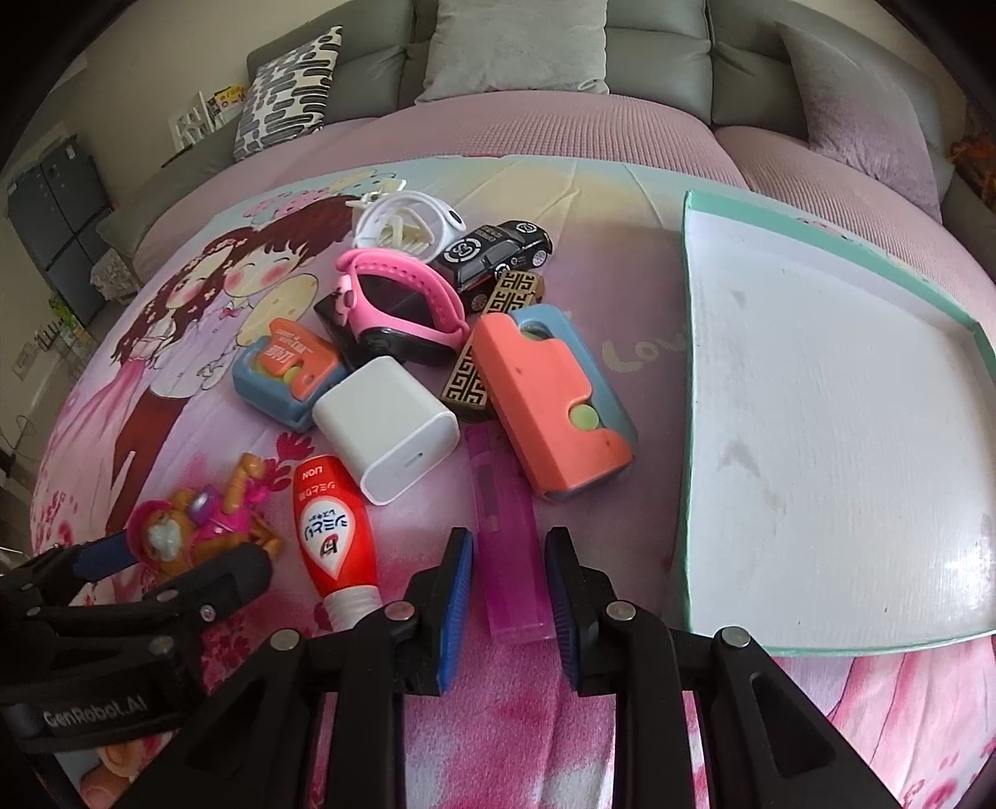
I'd like to know which is nearer the camera: the red tube at pixel x=330, y=509 or the black toy car at pixel x=472, y=265. The red tube
Find the depth of the white charger at pixel x=389, y=430. (in inches) A rough figure will do. 5 inches
depth from camera for the pink watch at pixel x=381, y=332
(in inches) A rough figure will do. 5 inches
What distance is the pink bottle at pixel x=506, y=540 from the camera at? (in inches) A rough figure will do. 5 inches
